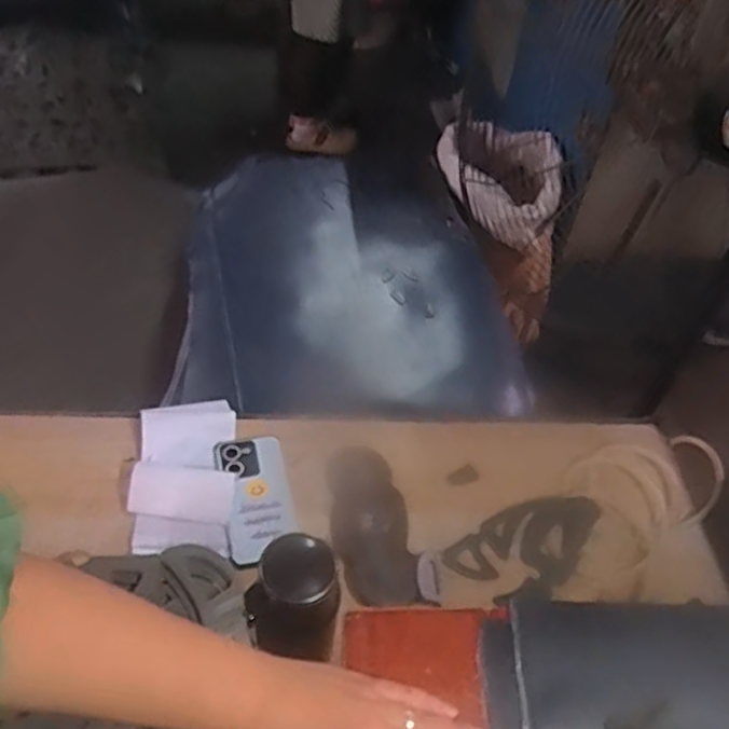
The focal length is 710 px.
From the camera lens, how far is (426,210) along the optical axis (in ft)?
5.517

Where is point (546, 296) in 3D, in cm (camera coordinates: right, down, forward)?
(49.5, -18.6, 193.4)

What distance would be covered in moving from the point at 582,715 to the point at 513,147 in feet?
5.393

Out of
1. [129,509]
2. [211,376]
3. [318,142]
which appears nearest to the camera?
[129,509]

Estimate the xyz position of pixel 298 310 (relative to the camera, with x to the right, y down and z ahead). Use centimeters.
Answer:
(-12.8, -10.5, 136.9)

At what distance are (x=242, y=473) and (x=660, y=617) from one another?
0.501 meters

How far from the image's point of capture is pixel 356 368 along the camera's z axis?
1.288 m

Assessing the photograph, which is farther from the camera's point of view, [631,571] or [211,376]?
[211,376]

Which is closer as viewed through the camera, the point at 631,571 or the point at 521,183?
the point at 631,571

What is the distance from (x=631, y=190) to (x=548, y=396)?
1.939 feet

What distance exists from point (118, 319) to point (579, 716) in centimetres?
142.1

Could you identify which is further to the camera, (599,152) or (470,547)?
(599,152)

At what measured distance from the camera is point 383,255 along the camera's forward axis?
1.541 metres

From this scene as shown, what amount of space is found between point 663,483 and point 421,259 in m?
0.809

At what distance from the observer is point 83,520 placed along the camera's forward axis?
0.821 m

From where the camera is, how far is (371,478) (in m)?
0.870

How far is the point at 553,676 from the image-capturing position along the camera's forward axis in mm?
483

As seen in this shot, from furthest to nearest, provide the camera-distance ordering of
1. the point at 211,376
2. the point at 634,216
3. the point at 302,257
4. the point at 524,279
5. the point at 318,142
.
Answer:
the point at 318,142
the point at 524,279
the point at 634,216
the point at 302,257
the point at 211,376

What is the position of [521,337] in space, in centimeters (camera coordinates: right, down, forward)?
(44.3, -7.8, 200.8)

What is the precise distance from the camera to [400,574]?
785 millimetres

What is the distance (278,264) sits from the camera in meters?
1.451

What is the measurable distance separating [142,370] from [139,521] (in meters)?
0.985

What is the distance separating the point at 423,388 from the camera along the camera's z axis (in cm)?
128.6
